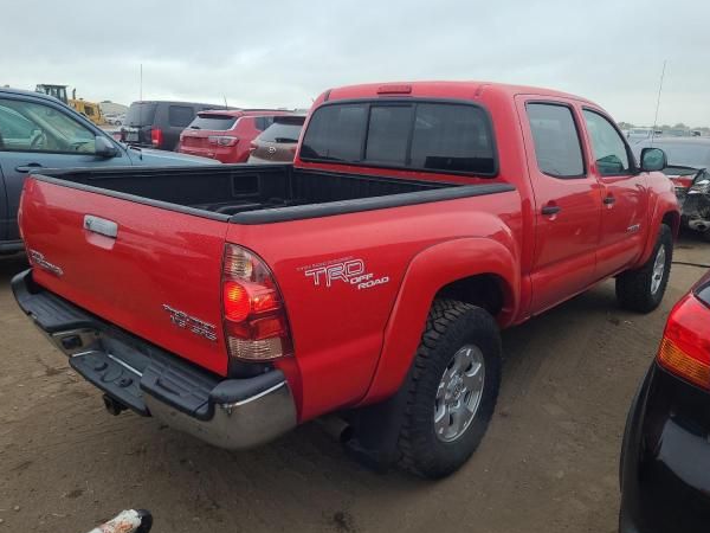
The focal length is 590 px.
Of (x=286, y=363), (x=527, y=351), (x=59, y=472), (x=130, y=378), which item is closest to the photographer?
(x=286, y=363)

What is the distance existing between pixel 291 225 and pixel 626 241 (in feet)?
10.8

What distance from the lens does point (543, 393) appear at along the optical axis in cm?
372

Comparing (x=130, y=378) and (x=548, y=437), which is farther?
(x=548, y=437)

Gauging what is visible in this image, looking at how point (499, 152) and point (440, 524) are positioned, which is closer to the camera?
point (440, 524)

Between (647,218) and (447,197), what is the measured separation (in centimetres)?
280

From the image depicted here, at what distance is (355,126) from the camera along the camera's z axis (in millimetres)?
3899

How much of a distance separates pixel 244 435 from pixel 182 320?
1.56 ft

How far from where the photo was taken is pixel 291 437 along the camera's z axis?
10.4 ft

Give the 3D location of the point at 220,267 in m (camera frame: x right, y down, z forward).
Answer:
(-0.44, 0.00, 1.94)

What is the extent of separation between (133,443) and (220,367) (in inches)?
52.5

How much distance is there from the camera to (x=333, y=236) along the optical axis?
2.09m

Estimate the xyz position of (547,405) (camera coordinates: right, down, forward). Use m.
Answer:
(1.16, 0.84, 3.57)

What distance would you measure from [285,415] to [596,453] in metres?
1.90

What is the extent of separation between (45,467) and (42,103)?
404 centimetres

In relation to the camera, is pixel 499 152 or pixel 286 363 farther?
pixel 499 152

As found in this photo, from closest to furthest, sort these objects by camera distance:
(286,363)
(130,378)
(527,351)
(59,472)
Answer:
(286,363) → (130,378) → (59,472) → (527,351)

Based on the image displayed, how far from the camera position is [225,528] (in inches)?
97.6

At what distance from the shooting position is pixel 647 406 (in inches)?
69.6

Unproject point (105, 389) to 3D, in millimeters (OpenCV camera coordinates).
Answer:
(-990, 487, 2367)

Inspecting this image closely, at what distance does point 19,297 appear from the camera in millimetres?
2983

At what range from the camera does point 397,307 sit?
2314 mm

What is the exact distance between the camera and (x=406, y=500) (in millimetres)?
2686
